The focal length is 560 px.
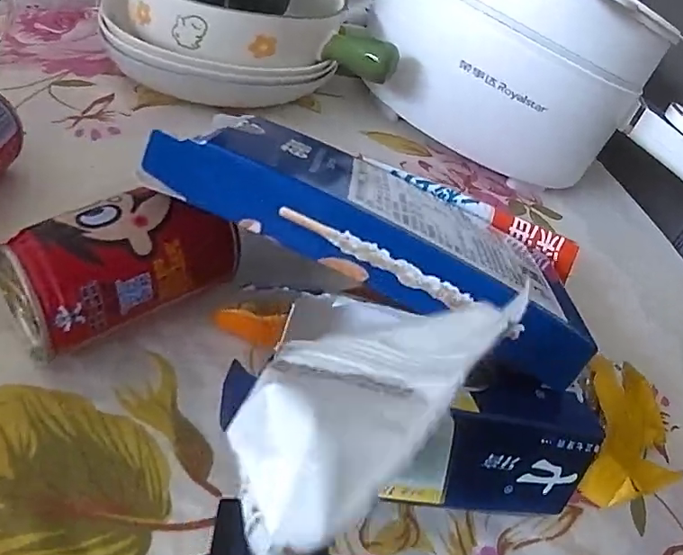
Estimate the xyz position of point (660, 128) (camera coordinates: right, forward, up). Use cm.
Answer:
(26.4, 39.2, 13.3)

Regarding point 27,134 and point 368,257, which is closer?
point 368,257

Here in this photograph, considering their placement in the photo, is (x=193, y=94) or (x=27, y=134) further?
(x=193, y=94)

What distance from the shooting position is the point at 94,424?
18.1 cm

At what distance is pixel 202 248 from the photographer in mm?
205

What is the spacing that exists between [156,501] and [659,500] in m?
0.25

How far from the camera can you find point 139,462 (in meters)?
0.18

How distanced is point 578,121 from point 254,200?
0.29m

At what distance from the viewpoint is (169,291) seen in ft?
0.65

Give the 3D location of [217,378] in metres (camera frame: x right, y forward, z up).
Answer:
(-0.049, 0.213, -0.040)

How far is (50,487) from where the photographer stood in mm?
158

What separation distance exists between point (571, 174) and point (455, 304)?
0.957 ft

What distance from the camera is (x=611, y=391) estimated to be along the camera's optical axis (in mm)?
215

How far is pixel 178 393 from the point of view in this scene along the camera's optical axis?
0.662ft

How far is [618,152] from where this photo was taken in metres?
0.65

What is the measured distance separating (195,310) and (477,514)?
147 millimetres

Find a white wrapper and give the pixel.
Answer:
(345, 398)

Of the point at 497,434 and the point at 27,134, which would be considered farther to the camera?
the point at 27,134
